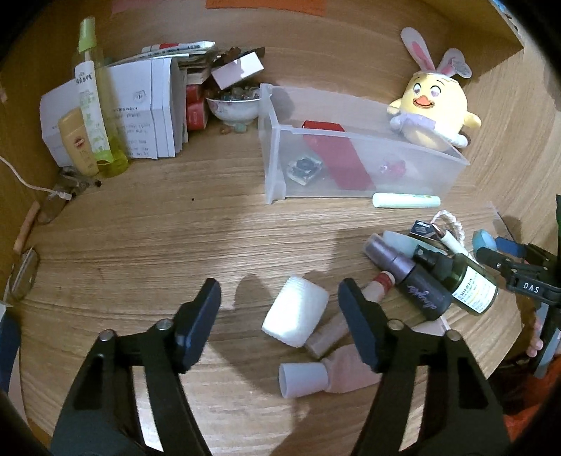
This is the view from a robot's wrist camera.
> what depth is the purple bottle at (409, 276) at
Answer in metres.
The purple bottle at (409, 276) sits about 0.136 metres away.
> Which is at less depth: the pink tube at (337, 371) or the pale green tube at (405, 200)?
Going with the pink tube.
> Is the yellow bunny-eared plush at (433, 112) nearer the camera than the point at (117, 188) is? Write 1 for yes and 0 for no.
0
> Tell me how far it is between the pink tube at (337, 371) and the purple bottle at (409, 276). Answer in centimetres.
Straight line: 8.7 centimetres.
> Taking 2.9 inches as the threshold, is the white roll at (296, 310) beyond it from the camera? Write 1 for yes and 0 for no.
1
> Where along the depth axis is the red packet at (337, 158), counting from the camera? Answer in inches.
It's about 6.9 inches away.
